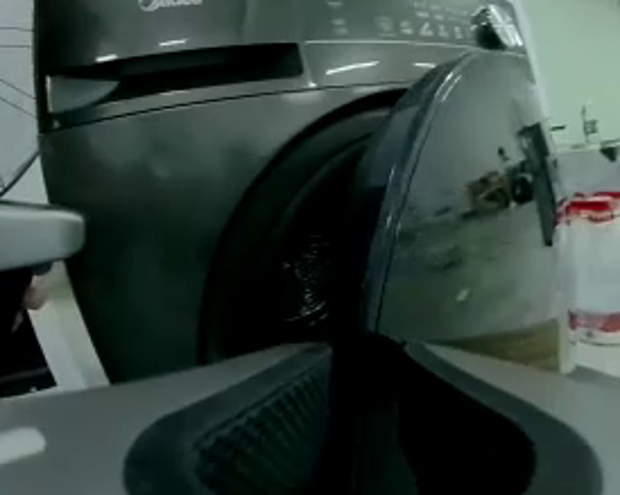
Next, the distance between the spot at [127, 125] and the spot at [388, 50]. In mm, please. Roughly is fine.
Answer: 228mm.
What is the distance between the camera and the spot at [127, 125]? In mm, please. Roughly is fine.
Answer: 218mm.
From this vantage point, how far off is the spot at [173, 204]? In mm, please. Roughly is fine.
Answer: 237mm.
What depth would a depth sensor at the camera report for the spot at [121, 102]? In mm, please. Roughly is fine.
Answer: 216mm.
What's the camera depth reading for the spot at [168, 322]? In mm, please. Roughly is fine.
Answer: 248mm.
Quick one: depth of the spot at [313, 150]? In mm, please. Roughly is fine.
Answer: 263mm.
